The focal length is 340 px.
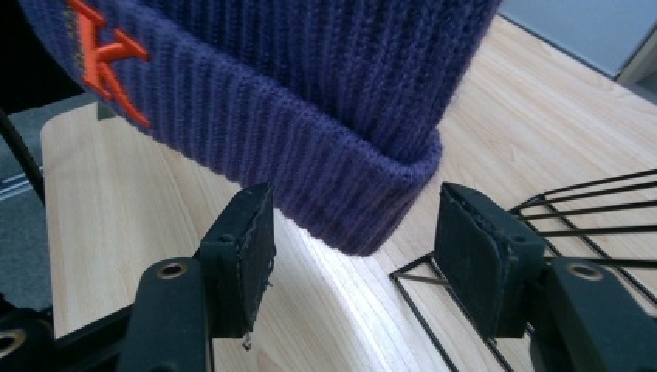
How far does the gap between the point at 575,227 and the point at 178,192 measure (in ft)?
1.152

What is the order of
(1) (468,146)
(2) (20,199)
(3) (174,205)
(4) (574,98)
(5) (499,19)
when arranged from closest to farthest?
1. (3) (174,205)
2. (1) (468,146)
3. (4) (574,98)
4. (5) (499,19)
5. (2) (20,199)

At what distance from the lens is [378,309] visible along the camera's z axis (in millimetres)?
249

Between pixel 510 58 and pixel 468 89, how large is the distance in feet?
0.287

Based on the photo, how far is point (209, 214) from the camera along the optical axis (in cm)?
30.4

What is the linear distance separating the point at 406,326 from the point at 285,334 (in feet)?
0.286

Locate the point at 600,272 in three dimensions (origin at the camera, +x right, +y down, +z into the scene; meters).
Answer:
(0.050, 0.016, 0.061)

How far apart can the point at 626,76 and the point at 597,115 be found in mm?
1127

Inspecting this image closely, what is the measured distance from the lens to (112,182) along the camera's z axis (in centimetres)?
32.9

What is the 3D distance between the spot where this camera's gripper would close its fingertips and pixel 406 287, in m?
0.170

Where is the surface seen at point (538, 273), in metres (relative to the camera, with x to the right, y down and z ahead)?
(0.041, 0.017, 0.066)

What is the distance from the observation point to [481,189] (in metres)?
0.307

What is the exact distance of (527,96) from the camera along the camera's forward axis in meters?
0.378

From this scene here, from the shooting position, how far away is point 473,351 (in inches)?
9.06

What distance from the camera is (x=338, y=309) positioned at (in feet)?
0.821

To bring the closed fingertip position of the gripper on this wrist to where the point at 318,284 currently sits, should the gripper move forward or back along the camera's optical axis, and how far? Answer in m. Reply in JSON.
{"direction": "forward", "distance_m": 0.150}

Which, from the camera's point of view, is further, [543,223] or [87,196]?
[87,196]

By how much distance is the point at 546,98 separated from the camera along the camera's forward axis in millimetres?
375

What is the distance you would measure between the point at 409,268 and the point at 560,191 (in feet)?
0.525

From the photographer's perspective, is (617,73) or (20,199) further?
(617,73)

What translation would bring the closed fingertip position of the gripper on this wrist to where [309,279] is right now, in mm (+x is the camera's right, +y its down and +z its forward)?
(-24, 68, 152)

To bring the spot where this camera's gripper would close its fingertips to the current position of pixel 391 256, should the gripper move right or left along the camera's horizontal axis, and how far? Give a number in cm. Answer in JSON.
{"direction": "right", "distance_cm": 4.2}

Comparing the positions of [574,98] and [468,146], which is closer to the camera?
[468,146]

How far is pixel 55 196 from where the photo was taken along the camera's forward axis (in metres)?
0.321

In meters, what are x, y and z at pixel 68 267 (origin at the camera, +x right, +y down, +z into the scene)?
(-0.215, 0.068, 0.278)

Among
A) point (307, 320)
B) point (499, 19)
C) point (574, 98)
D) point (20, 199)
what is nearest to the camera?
point (307, 320)

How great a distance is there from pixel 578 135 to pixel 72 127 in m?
0.546
